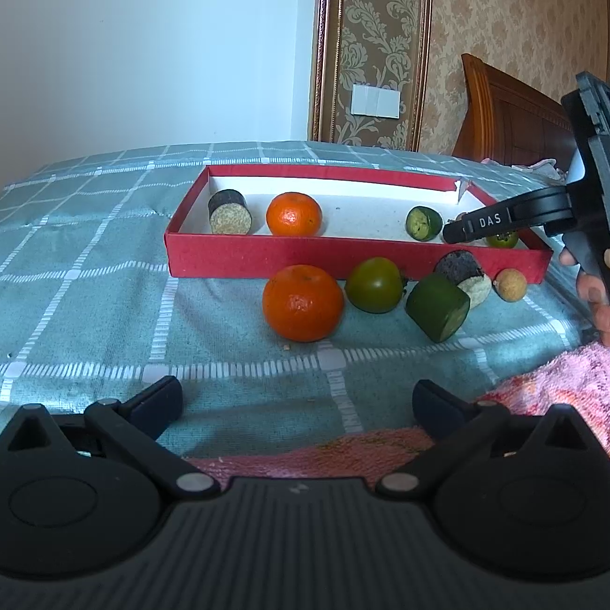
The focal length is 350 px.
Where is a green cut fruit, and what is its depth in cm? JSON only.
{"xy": [436, 303], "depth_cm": 18.5}
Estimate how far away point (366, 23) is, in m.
0.72
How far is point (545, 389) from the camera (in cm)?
13.9
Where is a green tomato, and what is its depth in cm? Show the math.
Position in the image: (373, 286)
Edge pixels: (352, 271), (400, 300)
Apparent span = sqrt((400 - 352)^2 + (300 - 271)^2) = 56 px
True span: about 3.4 cm
Depth = focal length * true span / apparent span = 350 * 3.4 / 56 = 21.2 cm
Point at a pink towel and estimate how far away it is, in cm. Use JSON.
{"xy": [577, 371], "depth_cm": 15.1}
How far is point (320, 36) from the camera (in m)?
0.69
